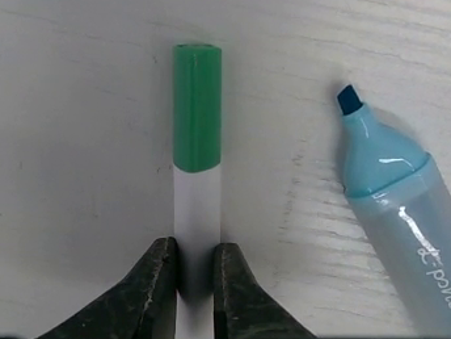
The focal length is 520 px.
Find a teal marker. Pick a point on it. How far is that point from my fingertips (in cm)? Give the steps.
Where the fingertips would meet: pixel (198, 253), depth ≈ 14.9 cm
Teal marker: pixel (196, 62), depth ≈ 12.2 cm
Forward = object depth - fingertip depth = 12.2 - 14.9 = -2.7 cm
Right of the fingertips ≈ 0.0 cm
Down from the fingertips ≈ -4.8 cm
Distance = √(forward² + right² + down²) = √((-2.7)² + 0.0² + (-4.8)²) = 5.5 cm
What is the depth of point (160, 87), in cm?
13.5
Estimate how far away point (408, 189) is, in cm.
12.8
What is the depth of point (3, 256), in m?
0.157
